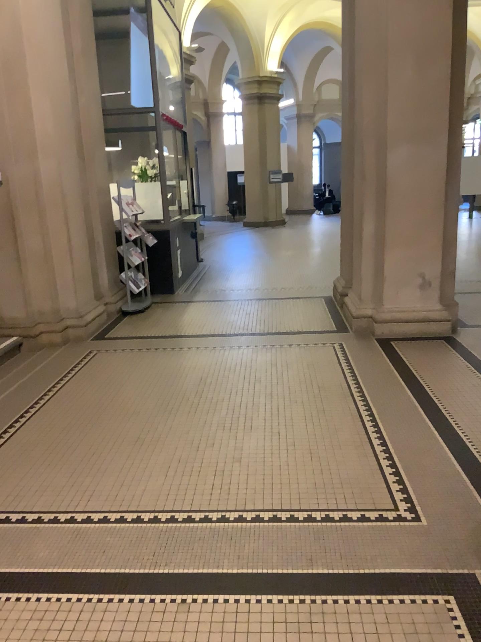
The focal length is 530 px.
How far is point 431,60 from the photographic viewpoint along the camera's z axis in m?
4.54

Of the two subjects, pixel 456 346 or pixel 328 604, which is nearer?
pixel 328 604

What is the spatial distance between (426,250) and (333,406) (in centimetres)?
209

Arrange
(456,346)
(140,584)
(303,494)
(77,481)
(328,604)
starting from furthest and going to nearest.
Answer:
(456,346)
(77,481)
(303,494)
(140,584)
(328,604)

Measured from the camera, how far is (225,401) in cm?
374

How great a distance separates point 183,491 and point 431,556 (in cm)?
118

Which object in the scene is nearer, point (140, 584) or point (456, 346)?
point (140, 584)

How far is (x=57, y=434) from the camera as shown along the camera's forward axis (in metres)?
3.37

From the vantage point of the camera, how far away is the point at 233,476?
9.16ft

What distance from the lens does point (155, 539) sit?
91.6 inches

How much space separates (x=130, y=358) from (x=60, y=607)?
284cm

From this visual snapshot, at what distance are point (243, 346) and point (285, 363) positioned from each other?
1.98 feet

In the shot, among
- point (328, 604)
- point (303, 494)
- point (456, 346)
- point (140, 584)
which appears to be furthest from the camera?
point (456, 346)

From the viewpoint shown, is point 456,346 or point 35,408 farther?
point 456,346

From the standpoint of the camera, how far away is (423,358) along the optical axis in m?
4.43

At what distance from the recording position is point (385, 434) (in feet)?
10.4

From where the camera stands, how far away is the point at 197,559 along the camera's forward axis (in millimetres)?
2189

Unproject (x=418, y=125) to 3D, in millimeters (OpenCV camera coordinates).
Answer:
(1584, -1667, 4730)

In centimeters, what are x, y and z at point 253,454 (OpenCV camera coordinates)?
(8, 79, 301)

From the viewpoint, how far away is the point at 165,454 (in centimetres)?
305

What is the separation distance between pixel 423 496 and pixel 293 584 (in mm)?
855

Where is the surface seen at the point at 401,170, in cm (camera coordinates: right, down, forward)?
(147, -131, 487)

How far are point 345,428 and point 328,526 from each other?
3.19 feet
